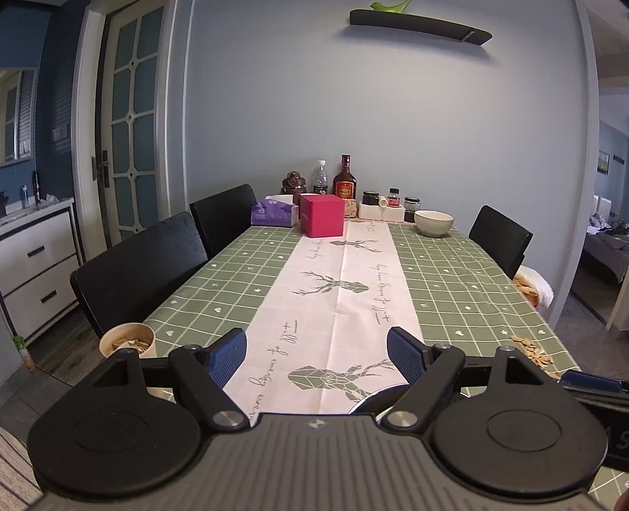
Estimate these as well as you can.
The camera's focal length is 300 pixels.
Comparing the light bowl at <433, 222> and the white runner at <339, 299>, the more distant object is the light bowl.
The range from the camera to point <100, 381> is 0.067 m.
Point <269, 74> has a depth from the camera of 1.106 m.
The camera sees point <191, 235> at a depth of 0.724 m.
The z-distance from the camera to point <341, 53> is 1.036 m.
A string stretched from the white runner at <339, 299> to the light bowl at <433, 222> would measure 0.561 m.
A straight line from point <259, 66> to point <100, 381> would be 1.356 m long.
As far as I can tell, point <267, 70> is 1.099 m from the camera.
